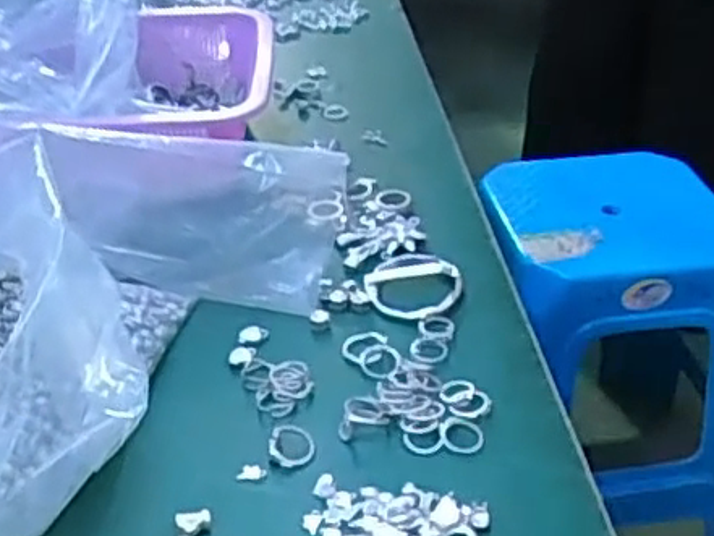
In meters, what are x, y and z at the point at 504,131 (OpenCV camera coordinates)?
(0.364, -0.335, 2.369)

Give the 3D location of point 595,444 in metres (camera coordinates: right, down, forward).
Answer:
(0.360, 0.267, 1.438)

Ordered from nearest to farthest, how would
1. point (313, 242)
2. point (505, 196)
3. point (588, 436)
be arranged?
point (313, 242), point (505, 196), point (588, 436)

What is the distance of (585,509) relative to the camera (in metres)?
0.450

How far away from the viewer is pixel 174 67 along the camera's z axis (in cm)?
80.4

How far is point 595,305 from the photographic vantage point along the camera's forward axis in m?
1.049

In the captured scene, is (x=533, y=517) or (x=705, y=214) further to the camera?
(x=705, y=214)

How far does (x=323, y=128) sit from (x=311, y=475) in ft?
1.356

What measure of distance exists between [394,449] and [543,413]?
83mm

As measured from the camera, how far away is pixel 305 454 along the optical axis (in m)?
0.484

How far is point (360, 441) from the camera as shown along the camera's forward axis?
1.610 ft

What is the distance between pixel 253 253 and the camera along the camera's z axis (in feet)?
2.083

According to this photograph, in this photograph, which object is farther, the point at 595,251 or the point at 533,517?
the point at 595,251

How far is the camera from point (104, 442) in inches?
16.48

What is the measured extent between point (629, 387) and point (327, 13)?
0.751 meters

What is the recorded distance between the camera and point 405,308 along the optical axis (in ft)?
1.910

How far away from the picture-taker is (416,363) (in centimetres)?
53.7

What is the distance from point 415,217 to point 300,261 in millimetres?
86

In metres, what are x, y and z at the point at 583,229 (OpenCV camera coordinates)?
(0.259, -0.044, 1.088)

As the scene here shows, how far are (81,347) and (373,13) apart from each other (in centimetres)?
64.1

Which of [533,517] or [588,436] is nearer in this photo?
[533,517]

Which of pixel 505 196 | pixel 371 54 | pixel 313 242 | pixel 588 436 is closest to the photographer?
pixel 313 242

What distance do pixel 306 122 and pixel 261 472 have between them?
1.375ft
